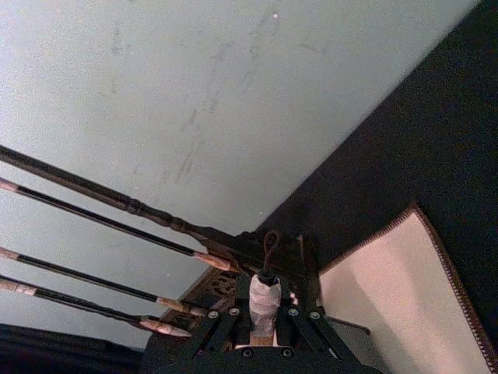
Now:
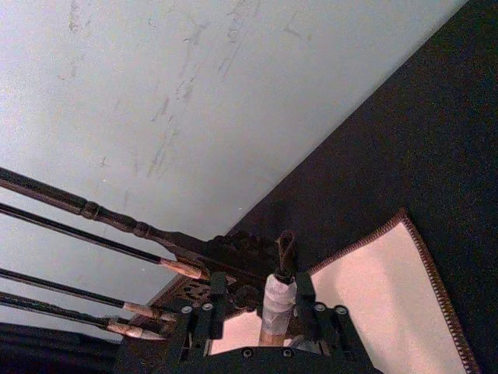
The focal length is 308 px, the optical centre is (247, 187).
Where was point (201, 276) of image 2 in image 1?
[230, 268]
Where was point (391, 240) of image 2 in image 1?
[405, 230]
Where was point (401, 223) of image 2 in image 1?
[413, 213]
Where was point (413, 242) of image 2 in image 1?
[426, 231]
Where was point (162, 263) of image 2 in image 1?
[195, 255]
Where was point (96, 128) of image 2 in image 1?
[131, 139]
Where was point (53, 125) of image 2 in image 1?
[92, 136]
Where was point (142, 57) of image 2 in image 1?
[173, 73]
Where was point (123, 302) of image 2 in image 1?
[156, 297]
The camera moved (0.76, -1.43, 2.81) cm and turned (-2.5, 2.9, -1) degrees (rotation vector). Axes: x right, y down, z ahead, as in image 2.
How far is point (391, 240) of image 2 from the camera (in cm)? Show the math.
In image 1: (405, 230)
Lens distortion: small
With the camera's turn undone = (405, 230) rotated by (2.5, -2.9, 1) degrees = (384, 218)
Shift in y = 218 - 240 = -22 px
Pixels from centre = 218 - 187 = 31 px
Depth = (focal length * move down - pixels from centre * move ahead) / shift = (308 * (-1.43) - 31 * 2.81) / (-22) = (-440.44 - 87.11) / (-22) = -527.55 / (-22) = 24.0 cm
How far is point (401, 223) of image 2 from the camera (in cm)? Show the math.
In image 1: (413, 213)
Lens distortion: small
With the camera's turn undone = (413, 213) rotated by (2.5, -2.9, 1) degrees = (393, 202)
Shift in y = 202 - 223 = -21 px
Pixels from centre = 202 - 187 = 15 px
Depth = (focal length * move down - pixels from centre * move ahead) / shift = (308 * (-1.43) - 15 * 2.81) / (-21) = (-440.44 - 42.15) / (-21) = -482.59 / (-21) = 23.0 cm
